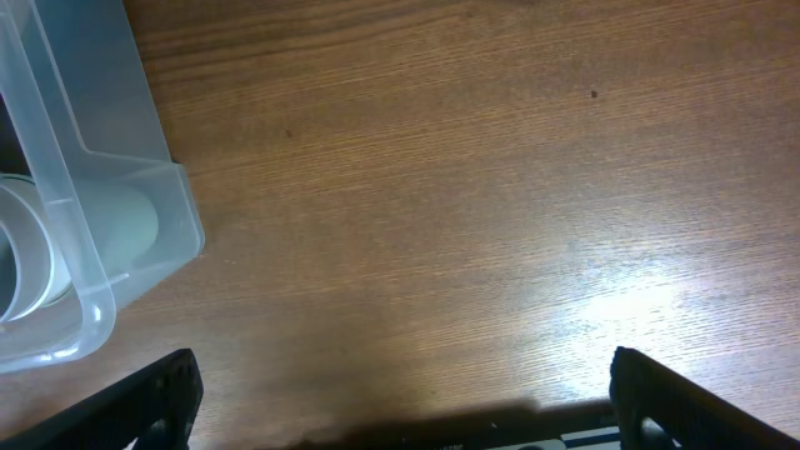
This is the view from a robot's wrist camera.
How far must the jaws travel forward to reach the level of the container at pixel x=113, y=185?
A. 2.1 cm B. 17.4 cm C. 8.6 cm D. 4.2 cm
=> B. 17.4 cm
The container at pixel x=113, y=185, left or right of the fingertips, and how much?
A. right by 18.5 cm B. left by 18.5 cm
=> B. left by 18.5 cm
